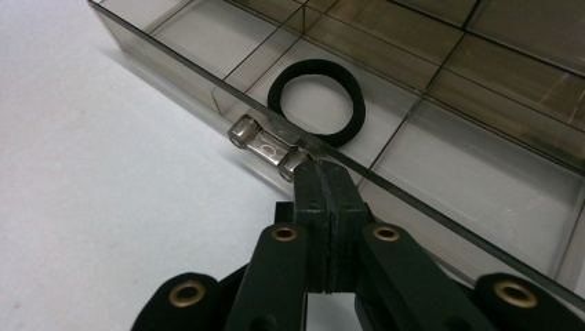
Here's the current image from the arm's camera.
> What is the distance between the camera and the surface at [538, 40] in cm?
10.0 cm
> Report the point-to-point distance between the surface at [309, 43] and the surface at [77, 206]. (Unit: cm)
13.5 cm
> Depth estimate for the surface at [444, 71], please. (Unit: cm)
12.9 cm
